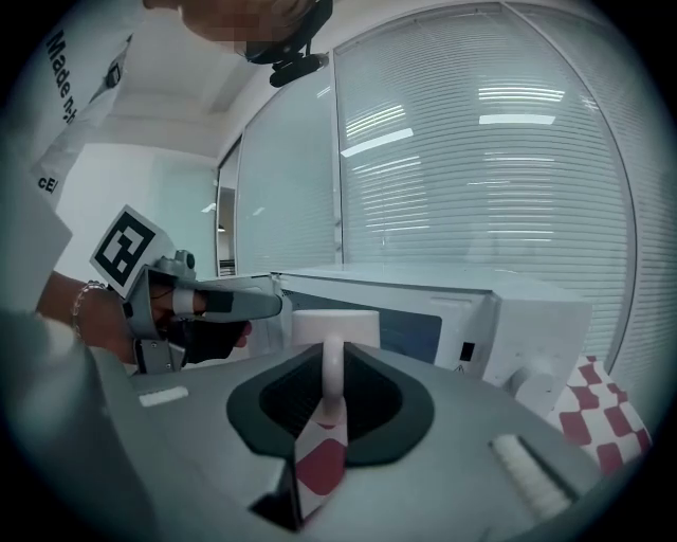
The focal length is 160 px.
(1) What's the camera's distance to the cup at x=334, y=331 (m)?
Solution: Estimated at 0.112 m.
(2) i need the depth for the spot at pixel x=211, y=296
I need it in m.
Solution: It's roughly 0.115 m from the lens.
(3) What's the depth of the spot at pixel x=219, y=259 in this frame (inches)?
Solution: About 71.7 in.
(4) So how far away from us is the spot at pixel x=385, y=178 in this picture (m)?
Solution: Looks like 0.484 m.
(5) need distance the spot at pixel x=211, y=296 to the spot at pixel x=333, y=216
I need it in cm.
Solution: Looks like 54.8 cm.
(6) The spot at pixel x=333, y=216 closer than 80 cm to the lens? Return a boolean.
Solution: true
